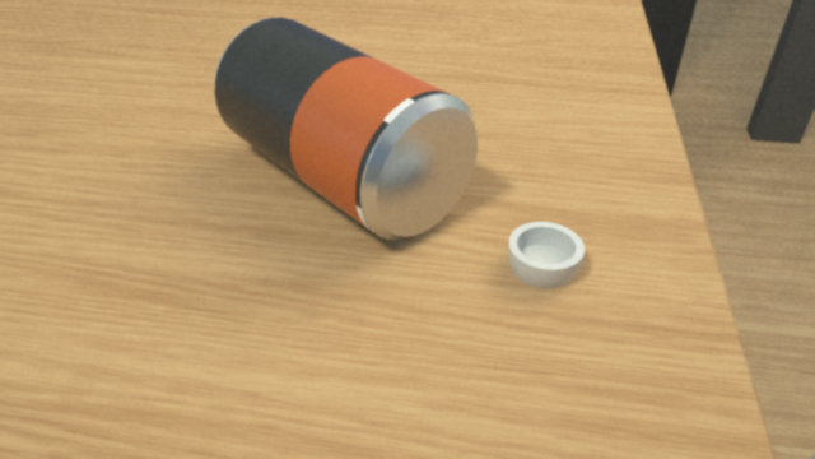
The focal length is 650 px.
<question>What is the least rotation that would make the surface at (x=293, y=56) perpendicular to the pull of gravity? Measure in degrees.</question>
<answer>20</answer>
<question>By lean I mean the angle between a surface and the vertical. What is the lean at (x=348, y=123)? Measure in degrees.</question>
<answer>45</answer>
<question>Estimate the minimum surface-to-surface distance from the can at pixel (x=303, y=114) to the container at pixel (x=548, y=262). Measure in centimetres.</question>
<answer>3.2</answer>
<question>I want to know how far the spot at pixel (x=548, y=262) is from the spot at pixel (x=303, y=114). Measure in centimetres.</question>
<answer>11.9</answer>
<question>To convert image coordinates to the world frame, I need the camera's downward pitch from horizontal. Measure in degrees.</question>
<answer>39</answer>
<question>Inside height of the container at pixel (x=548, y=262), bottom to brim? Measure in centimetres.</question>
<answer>0.9</answer>
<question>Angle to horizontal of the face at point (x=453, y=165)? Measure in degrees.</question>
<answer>90</answer>
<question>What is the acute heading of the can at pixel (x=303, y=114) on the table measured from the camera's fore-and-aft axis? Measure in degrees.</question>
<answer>42</answer>
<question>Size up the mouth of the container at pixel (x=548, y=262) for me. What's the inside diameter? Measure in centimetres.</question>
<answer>2.4</answer>
